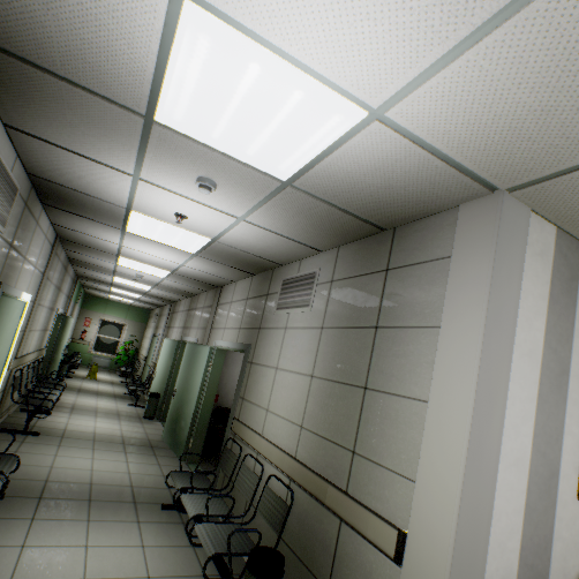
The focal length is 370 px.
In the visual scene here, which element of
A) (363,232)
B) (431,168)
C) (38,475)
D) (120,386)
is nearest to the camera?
(431,168)

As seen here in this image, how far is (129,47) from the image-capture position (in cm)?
184

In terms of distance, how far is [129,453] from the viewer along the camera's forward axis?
6.06 metres

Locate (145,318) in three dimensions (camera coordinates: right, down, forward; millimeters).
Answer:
(-7124, 1491, 18113)

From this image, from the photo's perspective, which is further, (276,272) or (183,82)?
(276,272)

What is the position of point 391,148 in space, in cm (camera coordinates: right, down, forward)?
(57, -79, 213)

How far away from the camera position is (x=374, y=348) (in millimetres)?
2902

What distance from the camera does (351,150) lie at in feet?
7.34

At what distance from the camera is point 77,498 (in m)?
4.07

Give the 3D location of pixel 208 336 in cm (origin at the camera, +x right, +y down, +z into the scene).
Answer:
(-163, 94, 729)

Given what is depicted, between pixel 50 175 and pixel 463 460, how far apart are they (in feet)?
14.0

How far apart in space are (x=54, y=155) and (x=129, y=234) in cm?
202

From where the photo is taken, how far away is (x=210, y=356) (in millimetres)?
6626

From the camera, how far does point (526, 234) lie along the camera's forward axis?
2365 mm

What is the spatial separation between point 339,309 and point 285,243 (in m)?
1.06

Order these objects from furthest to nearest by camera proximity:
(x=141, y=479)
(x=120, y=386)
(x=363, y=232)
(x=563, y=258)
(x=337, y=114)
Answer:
(x=120, y=386)
(x=141, y=479)
(x=363, y=232)
(x=563, y=258)
(x=337, y=114)

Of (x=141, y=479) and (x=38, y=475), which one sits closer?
(x=38, y=475)

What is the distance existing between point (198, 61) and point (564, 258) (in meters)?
2.61

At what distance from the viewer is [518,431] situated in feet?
7.30

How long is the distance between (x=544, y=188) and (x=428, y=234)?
2.47ft

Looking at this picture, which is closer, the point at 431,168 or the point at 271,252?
the point at 431,168

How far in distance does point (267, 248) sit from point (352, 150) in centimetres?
229

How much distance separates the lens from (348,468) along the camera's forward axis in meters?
2.73
